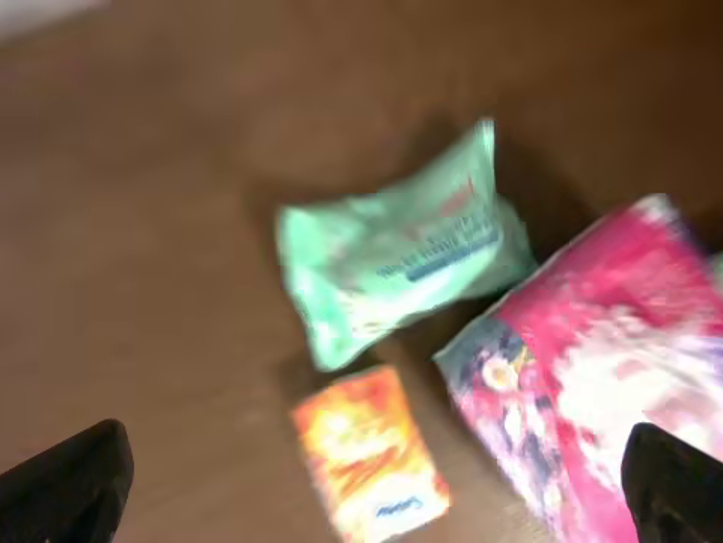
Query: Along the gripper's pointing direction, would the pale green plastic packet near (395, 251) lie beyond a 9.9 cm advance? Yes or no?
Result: yes
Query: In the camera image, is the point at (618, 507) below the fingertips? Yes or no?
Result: yes
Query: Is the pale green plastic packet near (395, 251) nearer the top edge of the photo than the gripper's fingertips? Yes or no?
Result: yes
